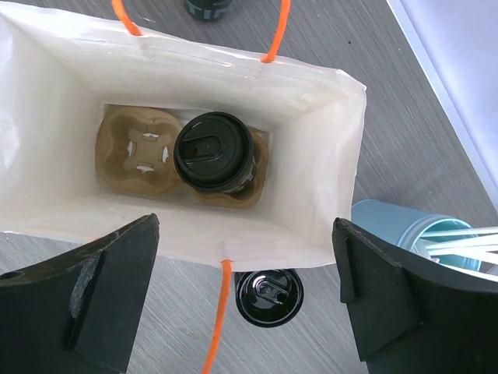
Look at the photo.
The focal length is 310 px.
- Suppose a fan blew on the paper bag located at (47, 156) from the side that faces away from the centre of the picture. Which way would it get pushed, right or left? Return JSON.
- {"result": "right"}
- Does the paper bag located at (47, 156) come after or before the image centre in a right-to-left scan? Return JSON.
- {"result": "after"}
